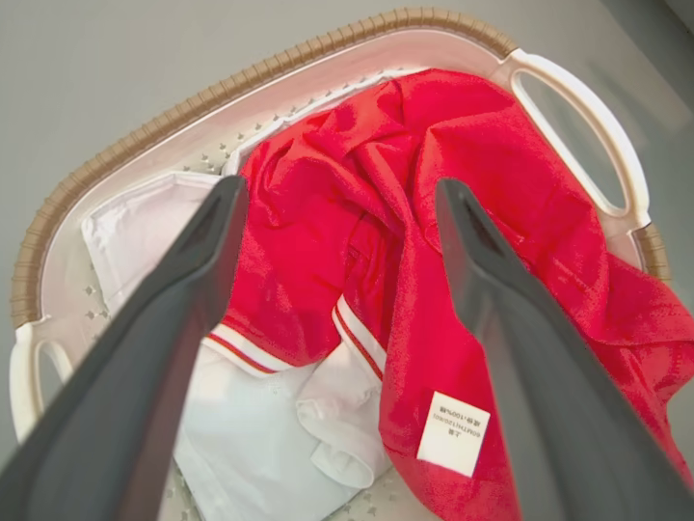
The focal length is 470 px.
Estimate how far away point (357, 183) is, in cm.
27.0
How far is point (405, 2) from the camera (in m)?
0.448
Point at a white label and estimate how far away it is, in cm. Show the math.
Location: (452, 432)
Opposite edges: (443, 467), (462, 402)
Size in pixels = √((462 − 443)² + (467 − 402)²) = 68 px
True size ≈ 3.1 cm
Distance from the camera = focal length × true size ÷ size in pixels = 470 × 3.1 ÷ 68 = 21.4 cm
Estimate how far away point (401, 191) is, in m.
0.256
